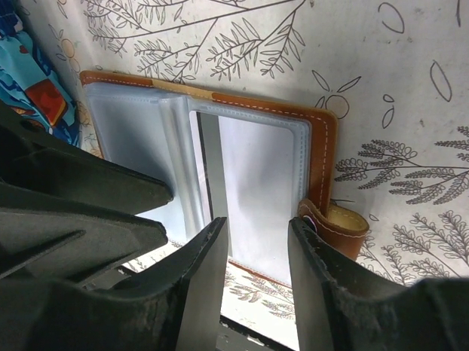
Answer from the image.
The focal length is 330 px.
Q: Is 0.06 metres more than the distance from the fingertips to the card holder @ (238, 151)? Return a boolean.
A: True
